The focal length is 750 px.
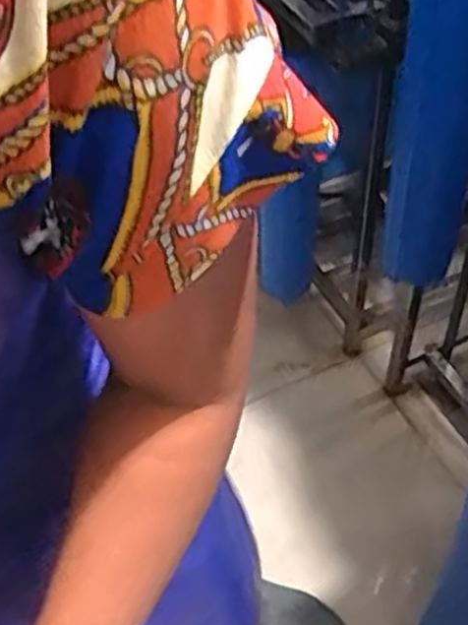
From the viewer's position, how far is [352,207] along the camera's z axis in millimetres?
1629

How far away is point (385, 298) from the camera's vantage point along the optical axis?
1.533m

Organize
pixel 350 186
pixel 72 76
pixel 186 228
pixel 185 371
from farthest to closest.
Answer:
pixel 350 186, pixel 185 371, pixel 186 228, pixel 72 76

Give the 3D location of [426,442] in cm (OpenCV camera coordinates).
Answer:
(37.6, 25.4, 143.0)

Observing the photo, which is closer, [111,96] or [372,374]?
[111,96]

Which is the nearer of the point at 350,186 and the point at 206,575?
the point at 206,575

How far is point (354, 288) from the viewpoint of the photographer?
1579mm

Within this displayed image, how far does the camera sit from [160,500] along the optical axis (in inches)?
14.91

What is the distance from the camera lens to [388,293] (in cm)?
152.8

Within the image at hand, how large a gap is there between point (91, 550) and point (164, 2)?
280 mm

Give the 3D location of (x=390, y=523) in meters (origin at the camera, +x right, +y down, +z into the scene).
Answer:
(0.311, 0.417, 1.442)

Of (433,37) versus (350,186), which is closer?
(433,37)

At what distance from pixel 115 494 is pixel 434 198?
77.9cm

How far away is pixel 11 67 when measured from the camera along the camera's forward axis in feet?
0.634

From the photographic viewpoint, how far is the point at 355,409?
155.1 cm

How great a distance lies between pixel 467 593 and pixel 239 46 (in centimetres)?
85.2

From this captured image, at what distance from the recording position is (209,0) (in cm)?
21.9

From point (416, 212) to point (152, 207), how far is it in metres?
0.858

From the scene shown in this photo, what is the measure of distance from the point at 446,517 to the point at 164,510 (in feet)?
3.677

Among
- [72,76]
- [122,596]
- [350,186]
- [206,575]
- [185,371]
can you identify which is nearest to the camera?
[72,76]

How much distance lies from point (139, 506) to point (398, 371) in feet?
3.839

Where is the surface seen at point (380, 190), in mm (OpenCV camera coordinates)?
(250, -205, 1274)

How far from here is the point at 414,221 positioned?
3.497ft
